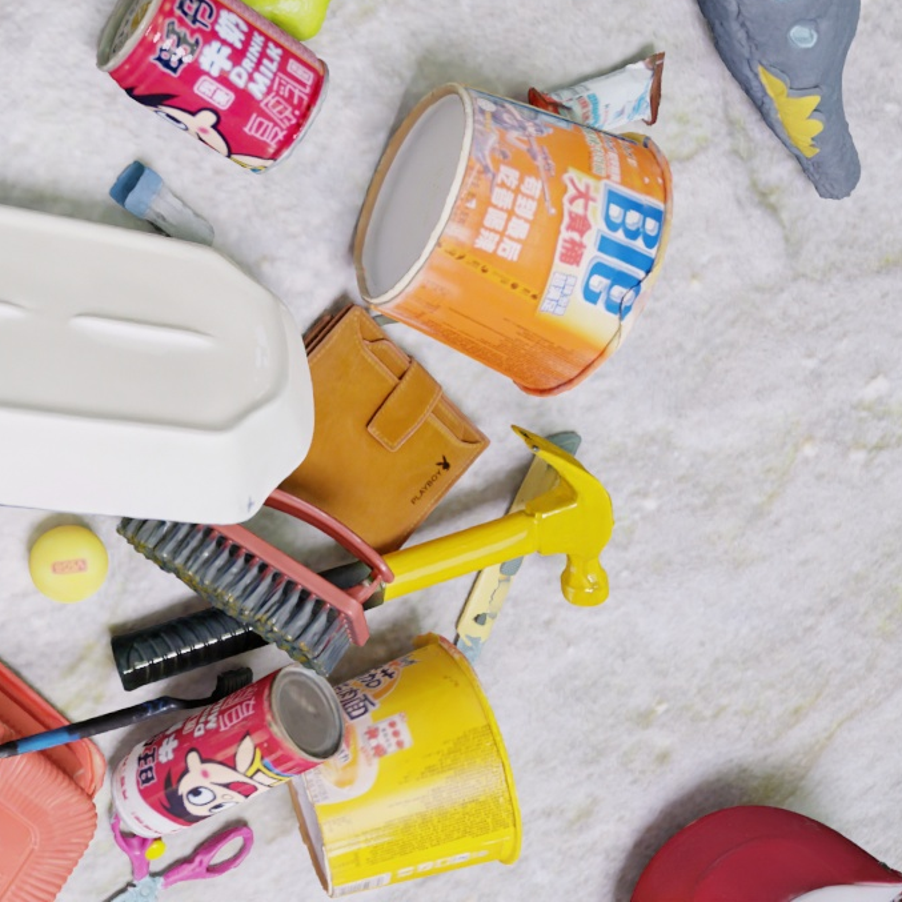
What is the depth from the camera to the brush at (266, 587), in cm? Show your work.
Opposite edges: (112, 641), (366, 622)
Real size across the line of sight ≈ 13.2 cm
Size in pixels = √((366 − 112)² + (641 − 622)²) = 255 px
Focal length ≈ 1220 px
Depth = focal length × real size / size in pixels = 1220 × 13.2 / 255 = 63.2 cm
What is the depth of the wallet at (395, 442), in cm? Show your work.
Opposite edges: (304, 336), (463, 473)
Real size across the line of sight ≈ 12.0 cm
Size in pixels = √((463 − 304)² + (473 − 336)²) = 210 px
Depth = focal length × real size / size in pixels = 1220 × 12.0 / 210 = 69.7 cm
